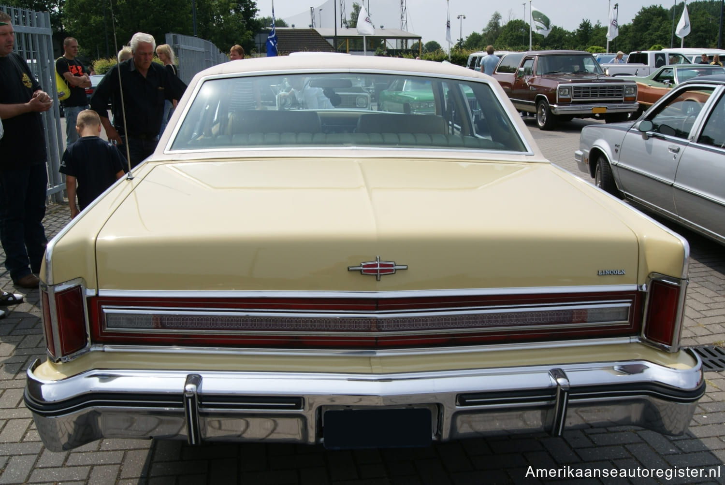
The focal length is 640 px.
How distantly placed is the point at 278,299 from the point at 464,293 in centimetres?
64

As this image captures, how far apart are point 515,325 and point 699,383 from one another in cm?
70

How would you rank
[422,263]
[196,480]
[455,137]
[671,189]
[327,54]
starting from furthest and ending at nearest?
[671,189] > [327,54] > [455,137] > [196,480] > [422,263]

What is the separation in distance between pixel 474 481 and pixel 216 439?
3.88 feet

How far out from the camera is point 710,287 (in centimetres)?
525

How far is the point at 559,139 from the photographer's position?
14547 millimetres

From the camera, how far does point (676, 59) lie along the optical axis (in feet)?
68.3

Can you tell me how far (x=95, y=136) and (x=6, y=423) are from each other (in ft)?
8.44

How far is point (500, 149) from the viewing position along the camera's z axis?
3.52 meters

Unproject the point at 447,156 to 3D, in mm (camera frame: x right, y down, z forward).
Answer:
(440, -445, 3344)

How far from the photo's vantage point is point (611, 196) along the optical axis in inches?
113

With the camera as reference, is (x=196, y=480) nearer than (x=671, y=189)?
Yes

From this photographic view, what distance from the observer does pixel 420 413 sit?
7.22ft

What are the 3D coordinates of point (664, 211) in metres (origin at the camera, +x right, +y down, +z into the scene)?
(2.87, -0.30, 6.11)

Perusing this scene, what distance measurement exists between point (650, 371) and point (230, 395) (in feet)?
4.83

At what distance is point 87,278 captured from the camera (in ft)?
7.23

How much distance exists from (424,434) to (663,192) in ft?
15.8

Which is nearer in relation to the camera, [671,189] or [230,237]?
[230,237]

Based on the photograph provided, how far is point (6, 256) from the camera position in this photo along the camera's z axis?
5.36m

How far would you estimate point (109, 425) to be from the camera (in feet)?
7.22

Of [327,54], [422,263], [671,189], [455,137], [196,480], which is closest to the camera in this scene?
[422,263]

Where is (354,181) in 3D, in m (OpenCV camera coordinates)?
(-0.03, -0.26, 2.78)

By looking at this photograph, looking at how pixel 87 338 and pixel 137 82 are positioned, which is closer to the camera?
pixel 87 338
